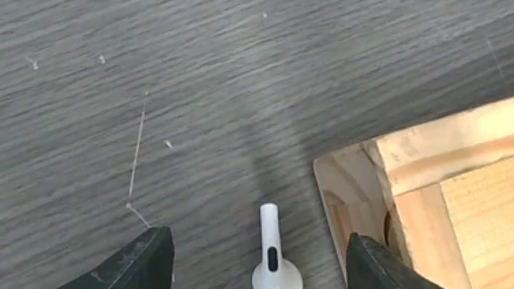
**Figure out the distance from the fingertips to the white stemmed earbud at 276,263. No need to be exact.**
~2cm

